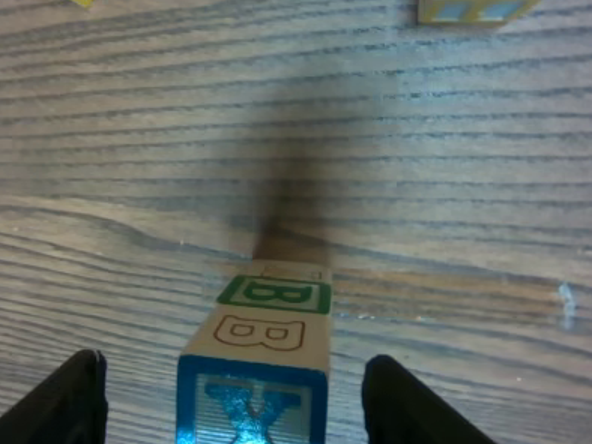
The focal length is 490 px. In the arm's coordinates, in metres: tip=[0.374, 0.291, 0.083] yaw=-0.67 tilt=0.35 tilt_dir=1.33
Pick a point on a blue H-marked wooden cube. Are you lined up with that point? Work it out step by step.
Blue H-marked wooden cube: pixel (254, 362)
Where the gripper would land: (247, 379)
Offset right in the image ~ 0.002 m
Offset up in the image ~ 0.004 m
Image right, in the arm's axes = (cos(yaw), sin(yaw)) = (cos(-0.67), sin(-0.67)) = (0.784, -0.621)
Image up, in the arm's axes = (-sin(yaw), cos(yaw)) = (0.621, 0.784)
Move = offset right * image right + offset up * image up = 0.002 * (0.784, -0.621) + 0.004 * (0.621, 0.784) = (0.004, 0.002) m
New position = tip + move = (0.374, 0.291) + (0.004, 0.002) = (0.378, 0.293) m
Length of the move = sqrt(0.004**2 + 0.002**2) = 0.004 m
Lined up (within 0.02 m)? 0.004 < 0.02, so yes
